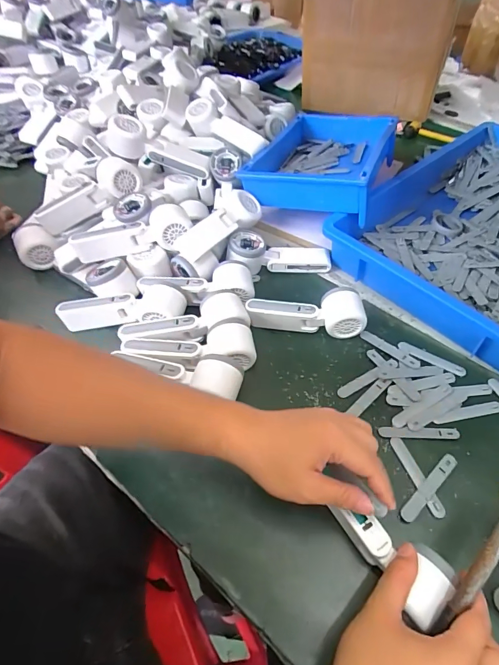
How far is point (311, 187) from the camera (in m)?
0.67
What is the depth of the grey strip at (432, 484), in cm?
42.2
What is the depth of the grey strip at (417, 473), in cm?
43.1
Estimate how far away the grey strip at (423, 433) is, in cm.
46.7
